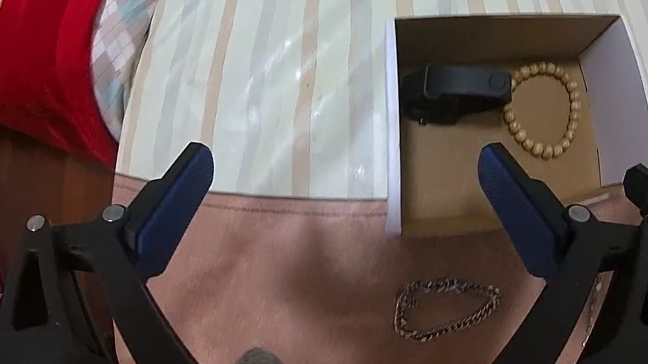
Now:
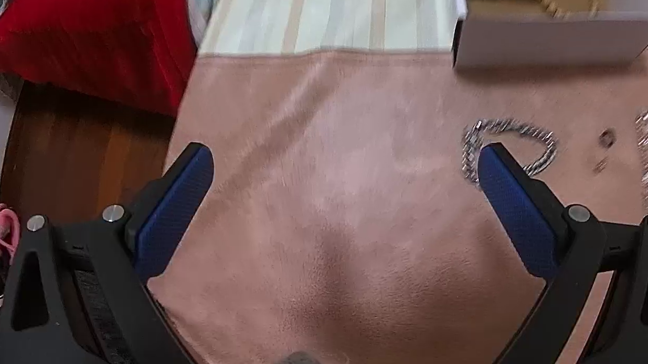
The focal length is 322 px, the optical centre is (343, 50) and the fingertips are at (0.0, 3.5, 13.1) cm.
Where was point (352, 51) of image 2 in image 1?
[272, 197]
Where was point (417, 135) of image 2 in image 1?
[348, 293]
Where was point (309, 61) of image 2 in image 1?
[226, 204]
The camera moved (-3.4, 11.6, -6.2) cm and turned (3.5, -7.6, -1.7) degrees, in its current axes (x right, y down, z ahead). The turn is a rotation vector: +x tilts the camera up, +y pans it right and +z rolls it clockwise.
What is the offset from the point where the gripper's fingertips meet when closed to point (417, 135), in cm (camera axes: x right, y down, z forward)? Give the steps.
In image 1: (348, 293)
Lens distortion: too large to triangulate
Depth ~ 22.6 cm
Right of the camera ~ 5.4 cm
Down from the camera ~ 6.2 cm
Offset = (right, down, depth) - fingertips = (5.4, 6.2, 22.6) - (0.0, 3.5, 13.1) = (5.4, 2.7, 9.5) cm
Would closing now pinch that exact spot? no
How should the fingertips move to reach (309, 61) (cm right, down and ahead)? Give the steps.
In image 1: (226, 204)
Lens distortion: too large to triangulate
Depth ~ 27.7 cm
Right of the camera = (x - centre x) * depth / focal length = (309 - 343) * 27.7 / 322 = -2.9 cm
Down from the camera = (y - centre y) * depth / focal length = (61 - 50) * 27.7 / 322 = 0.9 cm
Offset = (right, down, depth) - fingertips = (-2.9, 0.9, 27.7) - (0.0, 3.5, 13.1) = (-2.9, -2.6, 14.6) cm
Would closing now pinch that exact spot? no
